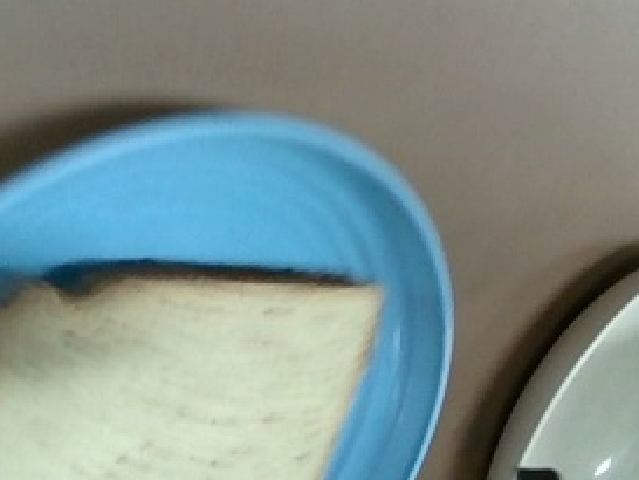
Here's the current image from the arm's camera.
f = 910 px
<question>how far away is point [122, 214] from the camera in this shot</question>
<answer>Somewhere near 22.9 centimeters.</answer>
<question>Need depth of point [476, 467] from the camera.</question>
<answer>Point [476, 467] sits about 39.6 centimeters away.</answer>
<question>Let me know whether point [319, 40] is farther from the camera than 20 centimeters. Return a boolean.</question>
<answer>true</answer>
